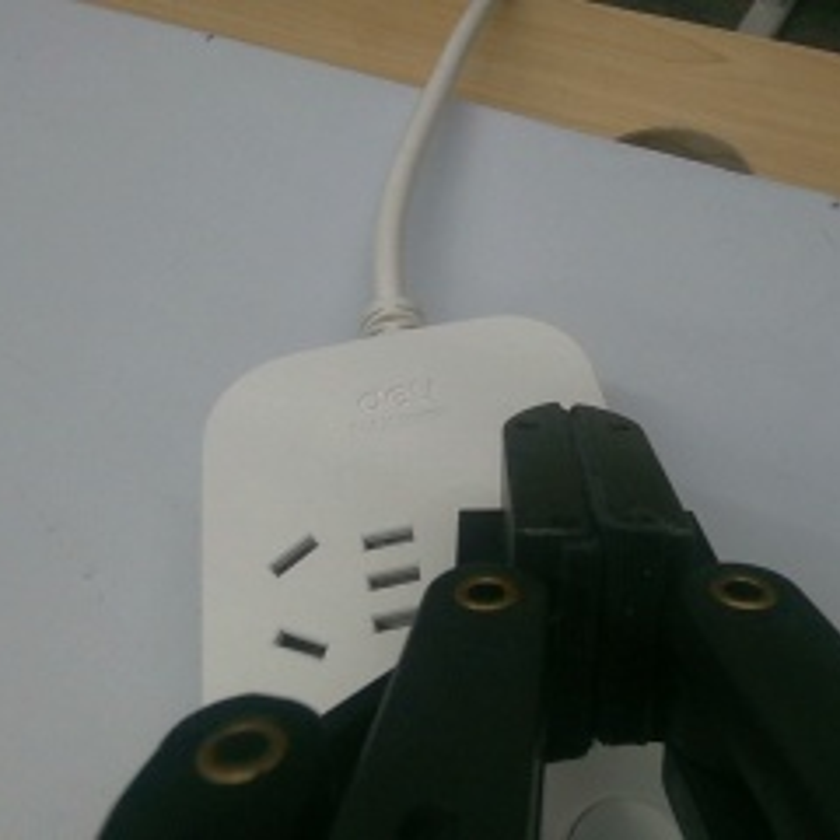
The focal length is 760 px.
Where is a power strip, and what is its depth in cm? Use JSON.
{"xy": [337, 474], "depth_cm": 11.9}
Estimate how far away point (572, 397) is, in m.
0.113
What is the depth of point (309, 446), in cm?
12.2
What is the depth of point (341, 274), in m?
0.184
